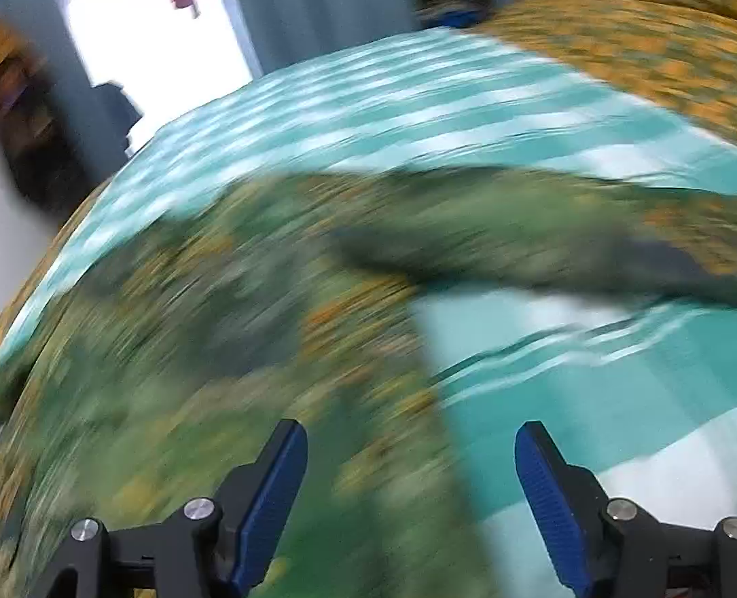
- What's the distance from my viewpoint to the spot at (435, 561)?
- 14.2cm
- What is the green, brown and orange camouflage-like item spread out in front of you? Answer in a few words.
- A long-sleeved top or jacket
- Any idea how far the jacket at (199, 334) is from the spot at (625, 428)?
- 30.7cm
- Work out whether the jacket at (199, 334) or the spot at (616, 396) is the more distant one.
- the jacket at (199, 334)
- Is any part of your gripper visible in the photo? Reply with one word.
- Yes
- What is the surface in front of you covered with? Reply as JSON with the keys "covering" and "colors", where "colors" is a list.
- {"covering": "checked cloth", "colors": ["teal", "white"]}
